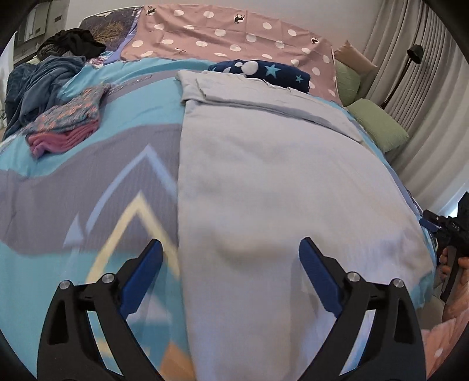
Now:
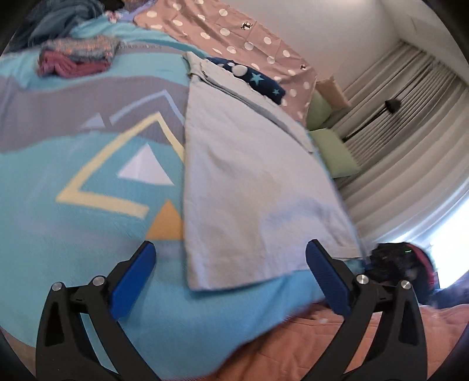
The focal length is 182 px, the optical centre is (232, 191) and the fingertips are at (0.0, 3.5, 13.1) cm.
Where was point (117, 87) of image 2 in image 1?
[96, 161]
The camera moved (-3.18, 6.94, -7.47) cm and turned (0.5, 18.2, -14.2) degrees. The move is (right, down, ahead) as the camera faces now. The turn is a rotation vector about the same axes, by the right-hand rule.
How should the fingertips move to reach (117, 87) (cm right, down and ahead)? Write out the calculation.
Same point in image 1: (96, 161)
Lens distortion: large, but it has little effect on this depth
Corrected for the turn = (96, 161) rotated by (-0.5, -18.2, 14.2) degrees = (-8, 98)
Shift in x = -8 − 117 = -125 px
Pixels from centre = -8 − 232 = -240 px
Depth = (focal length × move right − pixels from centre × move ahead) ÷ shift = (182 × (-3.18) − (-240) × (-7.47)) ÷ (-125) = (-578.76 − 1792.8) ÷ (-125) = -2371.56 ÷ (-125) = 19.0 cm
Right of the camera ≈ -16.5 cm
Down from the camera ≈ -15.0 cm
Offset = (right, down, depth) − fingertips = (-16.5, -15.0, 19.0) − (0.0, 3.5, 13.1) = (-16.5, -18.5, 5.9) cm
Would closing now pinch that exact spot? no
